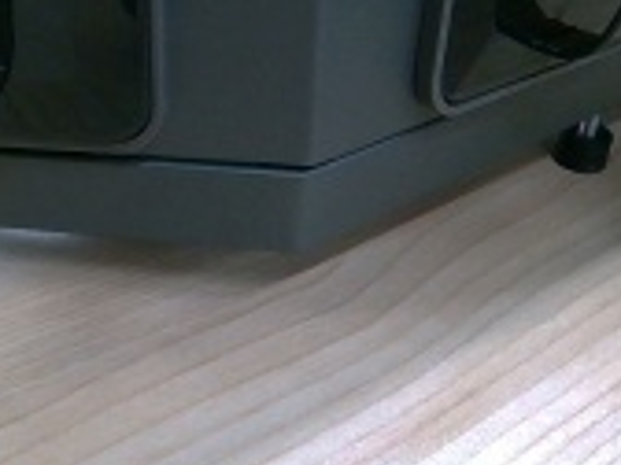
depth reading for the tray located at (249, 35) - 14.1 cm
further back: the spot at pixel (375, 230) or the spot at pixel (560, 175) - The spot at pixel (560, 175)
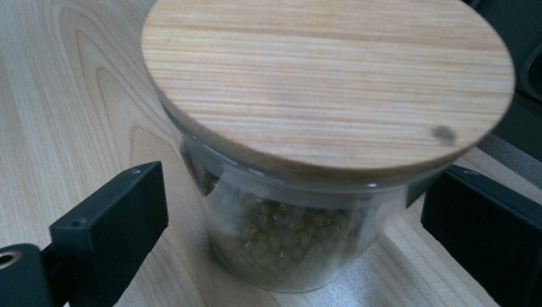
depth reading for the spot at pixel (134, 237) - 7.2 cm
